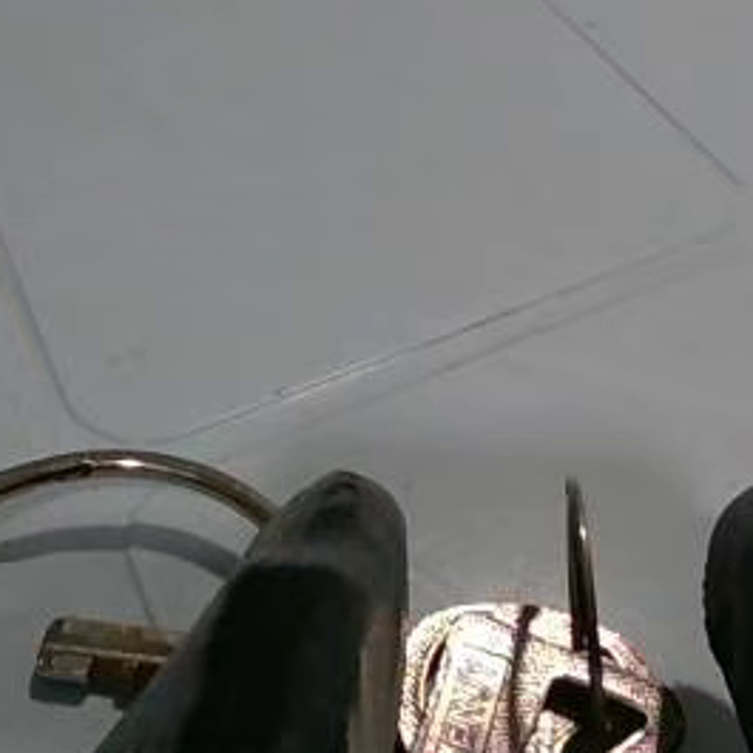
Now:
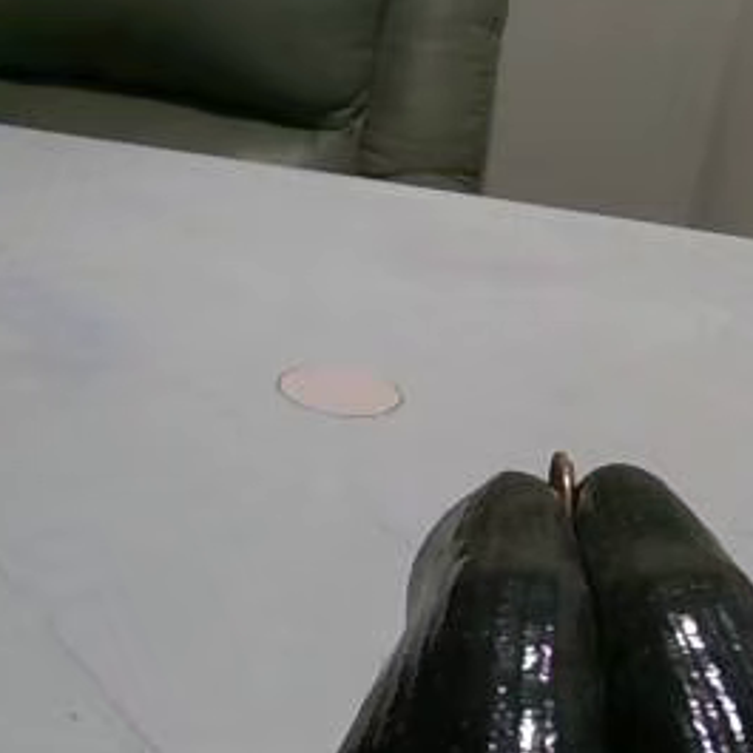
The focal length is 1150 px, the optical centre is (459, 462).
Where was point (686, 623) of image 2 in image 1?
on the gripper
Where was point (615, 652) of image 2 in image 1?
on the gripper
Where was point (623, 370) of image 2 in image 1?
out of view
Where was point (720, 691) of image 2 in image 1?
on the gripper
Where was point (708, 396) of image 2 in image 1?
out of view
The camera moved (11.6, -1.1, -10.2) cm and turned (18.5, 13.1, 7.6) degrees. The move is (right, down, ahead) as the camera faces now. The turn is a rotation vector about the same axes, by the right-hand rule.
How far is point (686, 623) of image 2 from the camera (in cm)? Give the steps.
Match in image 1: it moves with the camera, so can't triangulate
Estimated depth: about 6.9 cm
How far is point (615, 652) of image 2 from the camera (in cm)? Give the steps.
Match in image 1: it moves with the camera, so can't triangulate
Estimated depth: about 7.0 cm
